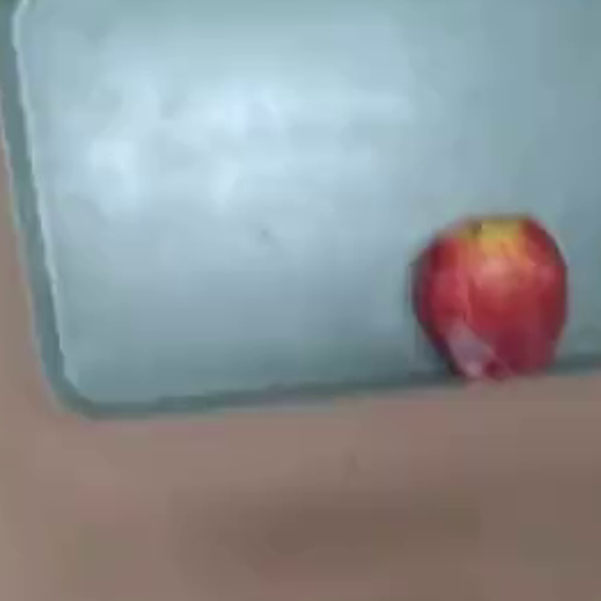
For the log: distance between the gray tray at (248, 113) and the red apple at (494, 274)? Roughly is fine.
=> ~16 cm.
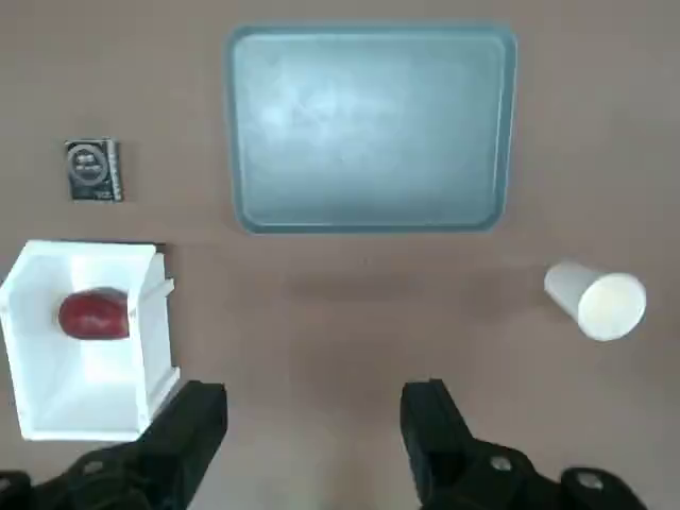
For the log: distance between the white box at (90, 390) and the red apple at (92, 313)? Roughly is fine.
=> ~15 cm.
